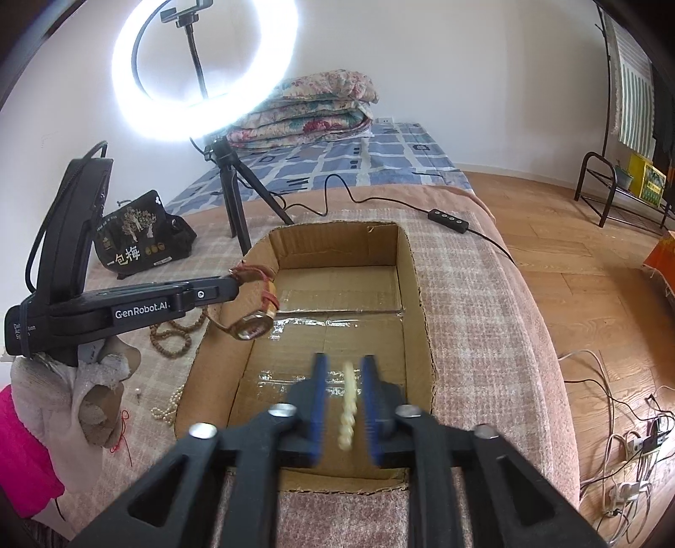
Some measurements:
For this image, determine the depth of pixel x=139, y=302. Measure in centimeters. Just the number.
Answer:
10.1
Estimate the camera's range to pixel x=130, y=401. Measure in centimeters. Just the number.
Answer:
22.1
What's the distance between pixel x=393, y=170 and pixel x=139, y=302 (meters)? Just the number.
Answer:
0.647
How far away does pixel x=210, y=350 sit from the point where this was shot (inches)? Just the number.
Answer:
7.9
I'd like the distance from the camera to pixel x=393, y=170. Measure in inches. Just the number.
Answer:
24.0
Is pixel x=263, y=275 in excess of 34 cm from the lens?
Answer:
nope
